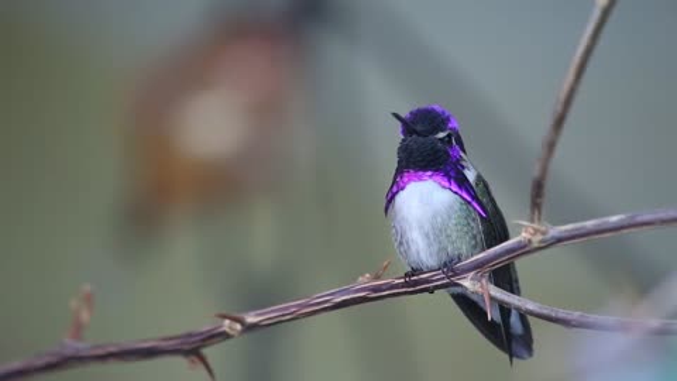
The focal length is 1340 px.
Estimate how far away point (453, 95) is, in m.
0.441
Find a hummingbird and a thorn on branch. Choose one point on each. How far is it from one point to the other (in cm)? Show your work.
Hummingbird: at (450, 220), depth ≈ 38.4 cm
Thorn on branch: at (81, 313), depth ≈ 34.6 cm
Offset in the image plane ≈ 10.1 cm
Depth offset = 38.4 - 34.6 = 3.8 cm
Distance = √(offset in the image plane² + depth offset²) = √(10.1² + 3.8²) = 10.8 cm
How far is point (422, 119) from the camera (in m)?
0.341
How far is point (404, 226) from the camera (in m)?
0.381
